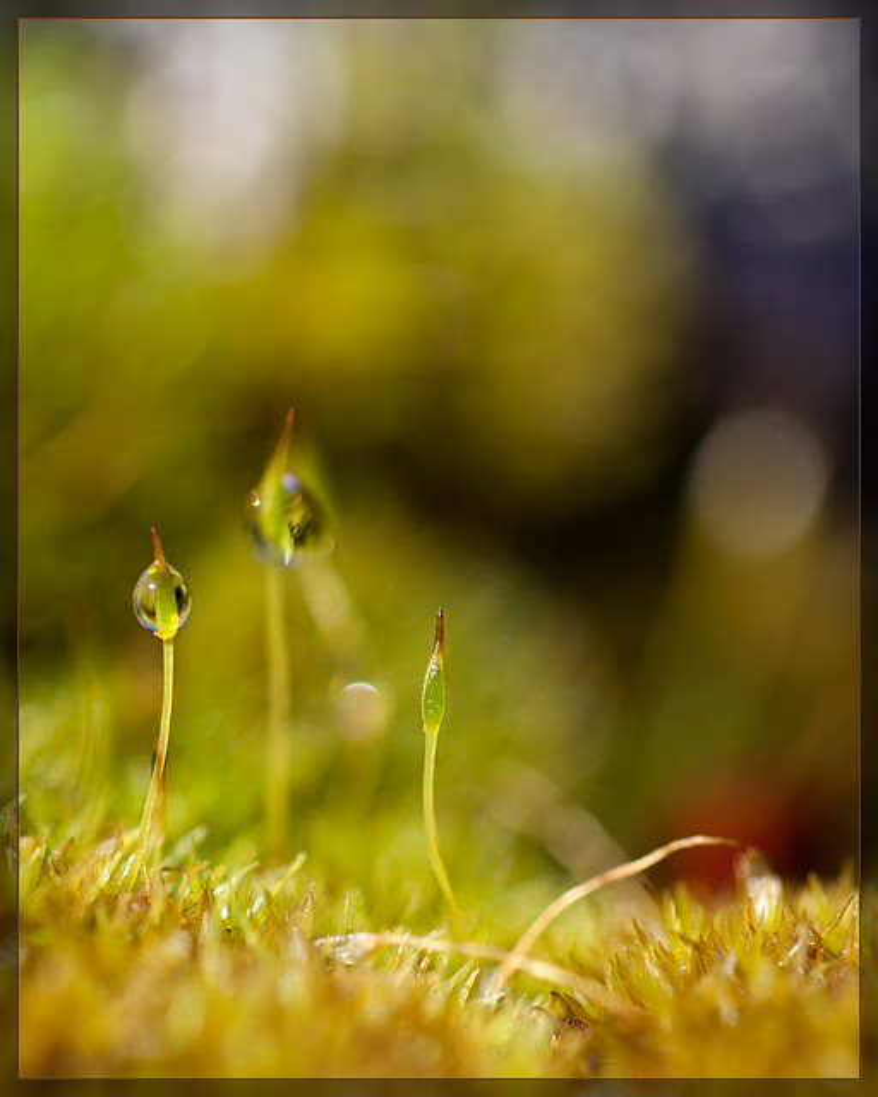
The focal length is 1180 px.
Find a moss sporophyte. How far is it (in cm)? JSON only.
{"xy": [280, 549], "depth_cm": 4.1}
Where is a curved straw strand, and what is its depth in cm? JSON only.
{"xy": [493, 955], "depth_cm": 3.3}
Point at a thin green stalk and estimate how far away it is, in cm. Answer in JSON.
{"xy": [431, 743], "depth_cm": 3.6}
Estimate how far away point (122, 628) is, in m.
0.055
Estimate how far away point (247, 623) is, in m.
0.058
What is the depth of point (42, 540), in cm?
5.7
